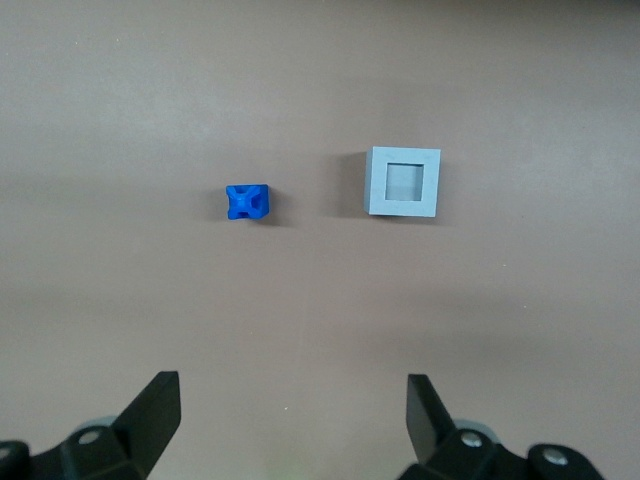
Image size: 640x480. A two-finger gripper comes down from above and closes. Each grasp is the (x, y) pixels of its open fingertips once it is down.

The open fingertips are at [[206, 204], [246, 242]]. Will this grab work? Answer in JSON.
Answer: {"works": false, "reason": "slips"}

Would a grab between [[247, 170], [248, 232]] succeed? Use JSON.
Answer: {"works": true}

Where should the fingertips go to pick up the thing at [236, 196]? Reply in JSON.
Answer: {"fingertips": [[223, 201], [271, 201]]}

